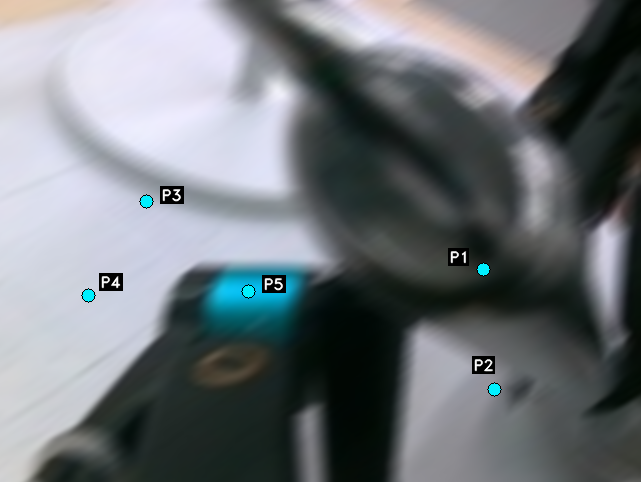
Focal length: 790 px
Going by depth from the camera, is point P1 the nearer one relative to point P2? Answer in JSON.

{"estimate": true}

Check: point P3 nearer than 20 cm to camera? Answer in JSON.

{"estimate": false}

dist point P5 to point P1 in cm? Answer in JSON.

{"estimate_cm": 2.9}

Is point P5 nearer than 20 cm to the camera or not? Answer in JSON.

{"estimate": true}

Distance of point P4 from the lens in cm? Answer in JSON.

{"estimate_cm": 33.6}

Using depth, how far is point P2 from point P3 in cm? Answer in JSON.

{"estimate_cm": 18.5}

